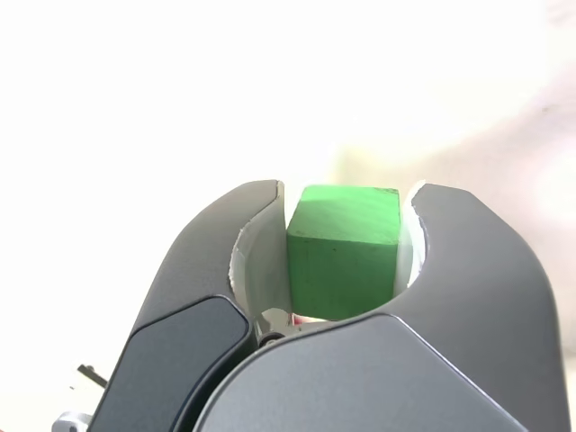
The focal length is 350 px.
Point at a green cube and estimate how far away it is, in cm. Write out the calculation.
Pixel: (345, 250)
Edge pixels: (287, 250), (396, 255)
Size in pixels = sqrt((396 - 287)^2 + (255 - 250)^2) = 109 px
Physical size ≈ 3.3 cm
Depth = focal length * physical size / size in pixels = 350 * 3.3 / 109 = 10.6 cm
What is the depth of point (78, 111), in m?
0.209
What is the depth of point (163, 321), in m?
0.070
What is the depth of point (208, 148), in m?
0.200
